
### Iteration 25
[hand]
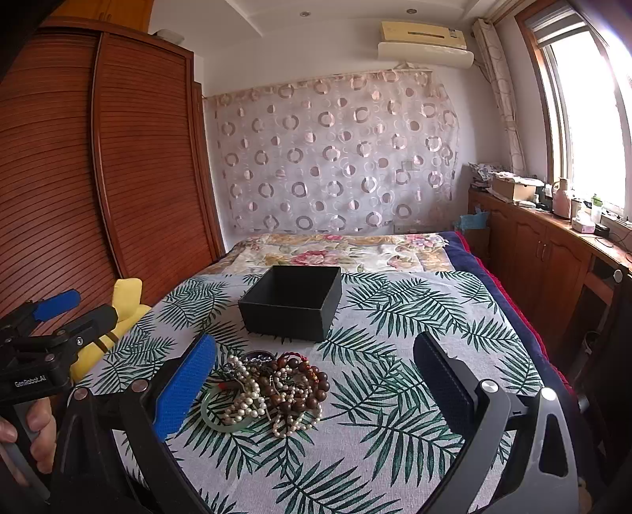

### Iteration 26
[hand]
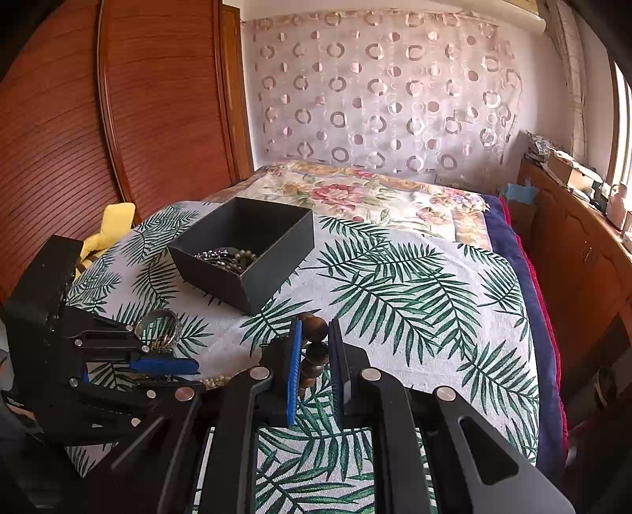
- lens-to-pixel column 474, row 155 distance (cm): 148
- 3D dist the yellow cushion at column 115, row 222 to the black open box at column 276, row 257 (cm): 63
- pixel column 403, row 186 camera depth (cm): 119
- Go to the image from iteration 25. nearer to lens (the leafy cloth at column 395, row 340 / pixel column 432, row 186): leafy cloth at column 395, row 340
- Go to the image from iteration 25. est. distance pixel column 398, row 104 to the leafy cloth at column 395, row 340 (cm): 212
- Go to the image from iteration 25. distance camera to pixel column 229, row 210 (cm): 234
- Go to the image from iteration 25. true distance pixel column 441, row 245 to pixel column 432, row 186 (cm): 92
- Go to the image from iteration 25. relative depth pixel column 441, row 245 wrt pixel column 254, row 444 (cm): 108
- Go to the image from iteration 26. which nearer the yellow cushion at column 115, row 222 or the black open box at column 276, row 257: black open box
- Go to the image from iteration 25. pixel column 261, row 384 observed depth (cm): 24
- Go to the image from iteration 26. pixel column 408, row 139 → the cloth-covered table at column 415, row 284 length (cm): 186
